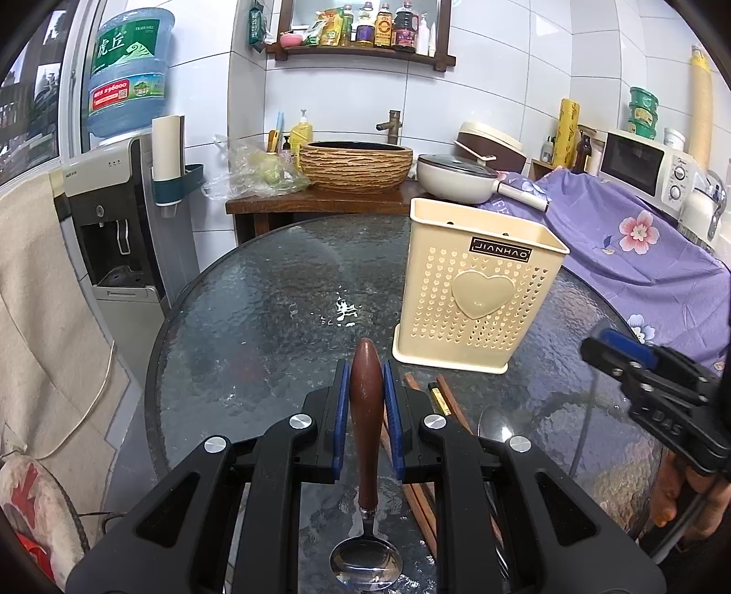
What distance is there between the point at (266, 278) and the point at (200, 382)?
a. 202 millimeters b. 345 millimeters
a
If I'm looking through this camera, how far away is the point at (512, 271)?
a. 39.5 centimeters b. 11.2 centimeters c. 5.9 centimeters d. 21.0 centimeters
d
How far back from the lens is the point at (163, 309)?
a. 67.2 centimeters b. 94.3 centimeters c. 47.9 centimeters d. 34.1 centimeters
a
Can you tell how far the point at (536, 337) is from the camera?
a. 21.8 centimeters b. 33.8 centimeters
b
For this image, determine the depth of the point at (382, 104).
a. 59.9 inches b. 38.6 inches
b
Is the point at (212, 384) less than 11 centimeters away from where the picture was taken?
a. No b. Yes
a
